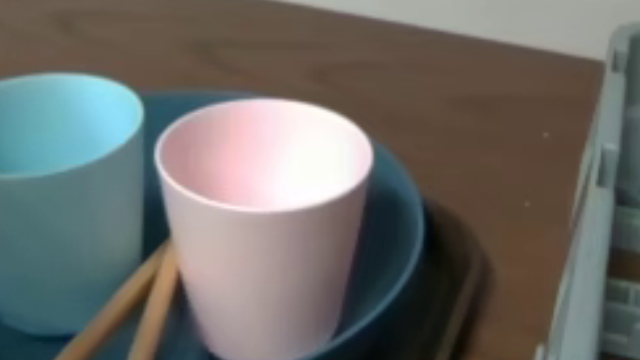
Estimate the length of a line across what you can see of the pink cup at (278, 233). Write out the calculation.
True span ≈ 6.2 cm
Edge pixels: (171, 233), (356, 233)
Span in the image = 356 - 171 = 185 px
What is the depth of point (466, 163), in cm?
47.1
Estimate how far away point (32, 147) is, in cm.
33.2
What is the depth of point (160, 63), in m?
0.55
